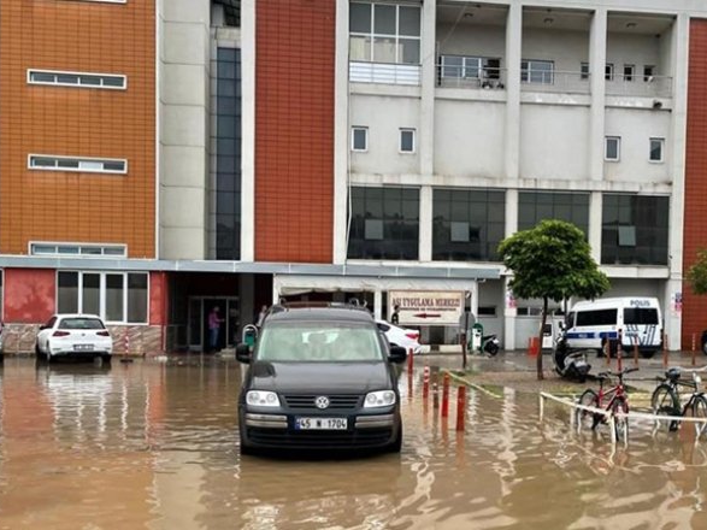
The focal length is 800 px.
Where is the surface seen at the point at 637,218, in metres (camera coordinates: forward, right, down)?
(34.74, 12.61, -2.06)

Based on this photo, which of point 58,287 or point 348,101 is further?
point 348,101

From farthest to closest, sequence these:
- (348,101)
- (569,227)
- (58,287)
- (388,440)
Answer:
(348,101) > (58,287) > (569,227) > (388,440)

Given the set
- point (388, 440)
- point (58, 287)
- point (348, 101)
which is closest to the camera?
point (388, 440)

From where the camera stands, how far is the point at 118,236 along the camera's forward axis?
1241 inches

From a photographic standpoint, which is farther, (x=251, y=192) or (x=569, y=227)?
(x=251, y=192)

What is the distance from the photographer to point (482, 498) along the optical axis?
7385 millimetres

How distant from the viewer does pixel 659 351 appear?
30.7 metres

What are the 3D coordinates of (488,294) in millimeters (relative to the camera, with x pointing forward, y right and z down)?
(34890, 5930, 1297)

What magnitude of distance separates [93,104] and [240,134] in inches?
245

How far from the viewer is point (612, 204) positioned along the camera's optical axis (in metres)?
34.7

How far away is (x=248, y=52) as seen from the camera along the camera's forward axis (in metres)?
33.3

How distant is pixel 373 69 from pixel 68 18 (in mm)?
12188

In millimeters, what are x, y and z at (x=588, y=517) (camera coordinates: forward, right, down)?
(6699, 2000, 2151)

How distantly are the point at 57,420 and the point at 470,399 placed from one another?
7224mm

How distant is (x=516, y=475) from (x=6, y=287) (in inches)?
965

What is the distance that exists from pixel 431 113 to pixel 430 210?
13.5 feet

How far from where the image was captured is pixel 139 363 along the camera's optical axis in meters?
25.2

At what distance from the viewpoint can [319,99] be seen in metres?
33.7

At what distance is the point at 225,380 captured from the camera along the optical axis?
63.2 ft

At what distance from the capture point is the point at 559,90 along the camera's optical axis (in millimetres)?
35165

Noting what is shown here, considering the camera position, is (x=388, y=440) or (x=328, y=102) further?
(x=328, y=102)

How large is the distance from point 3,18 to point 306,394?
1098 inches
